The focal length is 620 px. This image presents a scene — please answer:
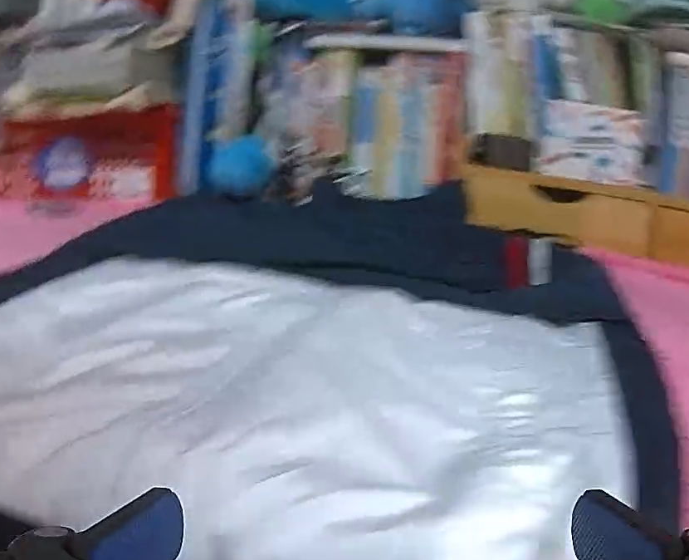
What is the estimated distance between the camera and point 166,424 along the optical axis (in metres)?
0.241

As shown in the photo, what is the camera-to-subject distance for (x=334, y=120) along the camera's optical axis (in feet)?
2.584

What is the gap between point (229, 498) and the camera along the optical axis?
203 mm

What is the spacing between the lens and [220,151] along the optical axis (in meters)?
0.765

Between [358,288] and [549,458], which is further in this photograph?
[358,288]

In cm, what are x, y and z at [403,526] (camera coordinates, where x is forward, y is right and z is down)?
(19.5, 1.9, 8.1)

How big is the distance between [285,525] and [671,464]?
164 millimetres

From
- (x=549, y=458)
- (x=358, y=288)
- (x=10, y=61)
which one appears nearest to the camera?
(x=549, y=458)

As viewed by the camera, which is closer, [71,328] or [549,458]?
[549,458]

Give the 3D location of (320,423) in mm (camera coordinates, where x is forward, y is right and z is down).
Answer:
(246, -10, 57)

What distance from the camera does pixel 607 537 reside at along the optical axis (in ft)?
0.341

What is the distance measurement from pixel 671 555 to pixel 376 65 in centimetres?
76.3

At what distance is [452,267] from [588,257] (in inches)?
5.87

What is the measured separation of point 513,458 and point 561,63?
64.8 cm

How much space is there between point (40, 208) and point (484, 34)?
61.6 centimetres

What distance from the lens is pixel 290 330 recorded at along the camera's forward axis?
357 mm

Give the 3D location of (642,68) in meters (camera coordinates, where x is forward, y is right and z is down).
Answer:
(0.704, 0.373, -0.281)

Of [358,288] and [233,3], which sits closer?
[358,288]

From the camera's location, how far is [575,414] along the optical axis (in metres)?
0.274

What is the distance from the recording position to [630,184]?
0.690 meters

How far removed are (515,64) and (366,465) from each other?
66.5cm

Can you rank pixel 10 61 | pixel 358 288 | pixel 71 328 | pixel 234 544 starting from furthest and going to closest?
pixel 10 61 → pixel 358 288 → pixel 71 328 → pixel 234 544

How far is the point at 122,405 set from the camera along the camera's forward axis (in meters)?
0.254
